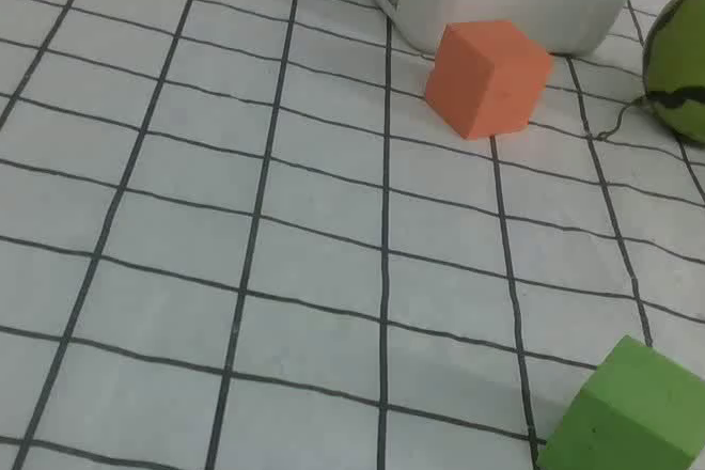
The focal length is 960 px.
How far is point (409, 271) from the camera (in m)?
0.34
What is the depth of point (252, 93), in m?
0.39
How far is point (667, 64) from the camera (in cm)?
43.3
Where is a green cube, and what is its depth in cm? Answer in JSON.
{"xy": [643, 414], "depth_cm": 26.0}
